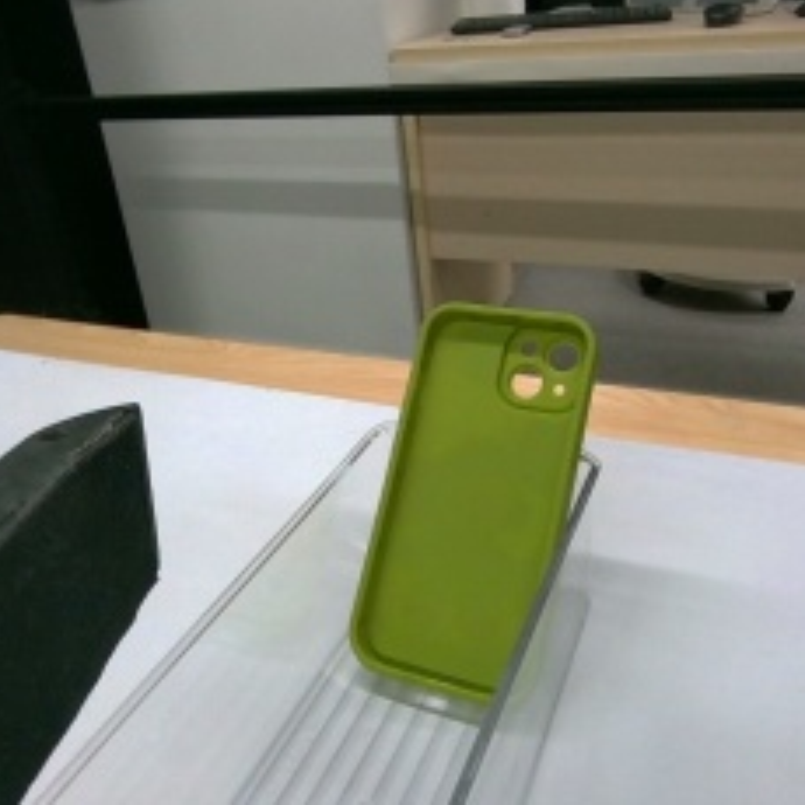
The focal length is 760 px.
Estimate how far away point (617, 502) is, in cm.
38.6
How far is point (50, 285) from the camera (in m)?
1.585
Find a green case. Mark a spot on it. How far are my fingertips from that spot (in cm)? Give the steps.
Where the fingertips would meet: at (496, 428), depth ≈ 11.2 cm
Green case: at (484, 449), depth ≈ 30.8 cm
Ahead = object depth - fingertip depth = 30.8 - 11.2 = 19.6 cm
Right of the fingertips ≈ 1.1 cm
Down from the fingertips ≈ 2.0 cm
Distance = sqrt(ahead^2 + right^2 + down^2) = sqrt(19.6^2 + 1.1^2 + 2.0^2) = 19.7 cm
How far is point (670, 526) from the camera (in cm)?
36.6
